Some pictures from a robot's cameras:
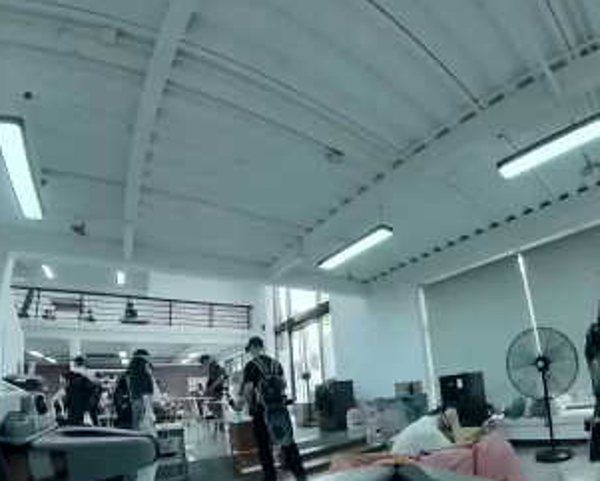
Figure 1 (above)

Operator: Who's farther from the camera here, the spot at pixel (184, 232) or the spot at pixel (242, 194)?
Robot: spot at pixel (184, 232)
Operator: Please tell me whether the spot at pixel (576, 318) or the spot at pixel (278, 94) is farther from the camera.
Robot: spot at pixel (576, 318)
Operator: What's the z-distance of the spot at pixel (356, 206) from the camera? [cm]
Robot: 314
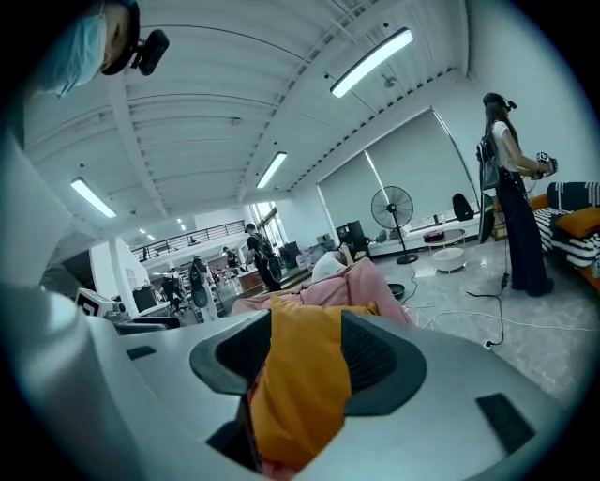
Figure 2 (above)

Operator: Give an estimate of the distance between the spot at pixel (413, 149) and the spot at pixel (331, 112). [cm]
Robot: 181
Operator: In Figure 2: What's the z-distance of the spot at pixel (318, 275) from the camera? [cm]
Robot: 177
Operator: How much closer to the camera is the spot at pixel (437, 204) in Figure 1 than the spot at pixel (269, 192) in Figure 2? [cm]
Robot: 124
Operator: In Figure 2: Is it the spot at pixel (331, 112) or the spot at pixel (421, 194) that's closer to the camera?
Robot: spot at pixel (331, 112)
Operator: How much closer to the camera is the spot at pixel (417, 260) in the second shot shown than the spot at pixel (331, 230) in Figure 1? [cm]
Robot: 127
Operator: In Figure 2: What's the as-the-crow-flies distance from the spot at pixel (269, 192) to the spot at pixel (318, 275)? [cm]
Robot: 362
